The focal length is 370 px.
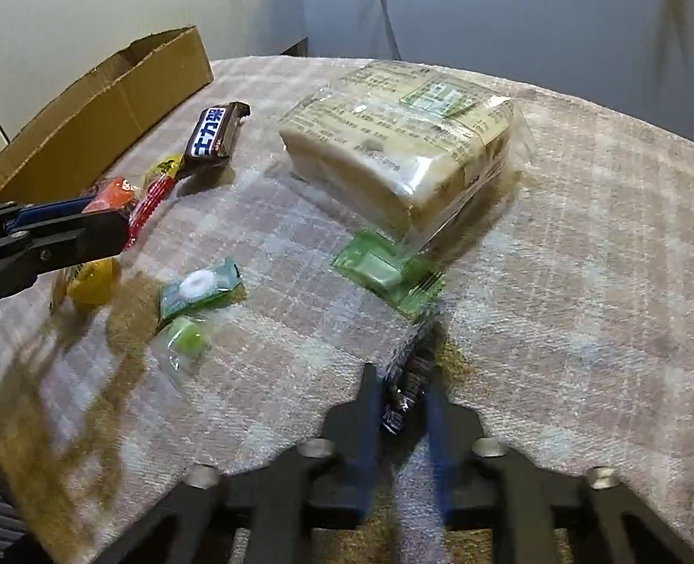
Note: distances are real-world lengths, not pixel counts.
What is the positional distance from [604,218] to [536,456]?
0.124 metres

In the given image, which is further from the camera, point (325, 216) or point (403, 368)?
point (325, 216)

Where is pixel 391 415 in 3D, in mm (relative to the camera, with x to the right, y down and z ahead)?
(13, 42, 112)

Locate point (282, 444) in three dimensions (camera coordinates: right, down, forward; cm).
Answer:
(-2.4, 5.7, 12.2)

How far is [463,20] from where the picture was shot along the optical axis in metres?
0.516

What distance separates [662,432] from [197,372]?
0.187 meters

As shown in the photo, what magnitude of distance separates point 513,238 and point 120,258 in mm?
216

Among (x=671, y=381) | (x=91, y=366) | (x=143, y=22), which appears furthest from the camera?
(x=143, y=22)

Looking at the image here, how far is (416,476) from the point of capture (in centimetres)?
10.8

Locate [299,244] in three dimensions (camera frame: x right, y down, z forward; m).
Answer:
(-0.023, -0.017, 0.175)

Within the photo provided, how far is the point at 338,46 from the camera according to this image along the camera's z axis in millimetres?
690

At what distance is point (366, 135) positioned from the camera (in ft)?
0.533

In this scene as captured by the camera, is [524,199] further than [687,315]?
Yes

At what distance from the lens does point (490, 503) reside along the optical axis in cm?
6.2

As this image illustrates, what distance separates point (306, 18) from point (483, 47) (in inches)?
15.22

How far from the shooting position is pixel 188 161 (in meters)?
0.211

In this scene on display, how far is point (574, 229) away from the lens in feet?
0.500

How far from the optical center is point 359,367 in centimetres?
13.5

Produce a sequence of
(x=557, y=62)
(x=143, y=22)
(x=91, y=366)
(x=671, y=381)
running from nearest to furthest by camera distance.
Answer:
(x=671, y=381) < (x=91, y=366) < (x=143, y=22) < (x=557, y=62)

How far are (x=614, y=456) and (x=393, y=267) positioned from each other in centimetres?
11.5

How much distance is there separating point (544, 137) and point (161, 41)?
405 millimetres

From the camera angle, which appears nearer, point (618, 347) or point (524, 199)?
point (618, 347)

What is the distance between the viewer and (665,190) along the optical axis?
155 mm
